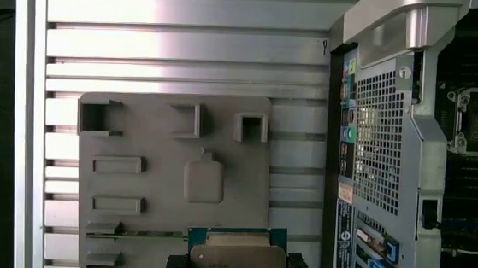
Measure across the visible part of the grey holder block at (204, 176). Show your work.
Physical span ≈ 2.9 cm
Edges: (184, 176), (223, 176)
Span in the image = 223 - 184 = 39 px
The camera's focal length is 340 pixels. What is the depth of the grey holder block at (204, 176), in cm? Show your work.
Depth = focal length * physical span / span in the image = 340 * 2.9 / 39 = 25.3 cm
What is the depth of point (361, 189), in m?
0.32
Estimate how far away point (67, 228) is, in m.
0.40
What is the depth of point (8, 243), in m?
1.26
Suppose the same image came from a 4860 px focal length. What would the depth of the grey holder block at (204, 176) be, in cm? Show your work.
Depth = focal length * physical span / span in the image = 4860 * 2.9 / 39 = 361.4 cm
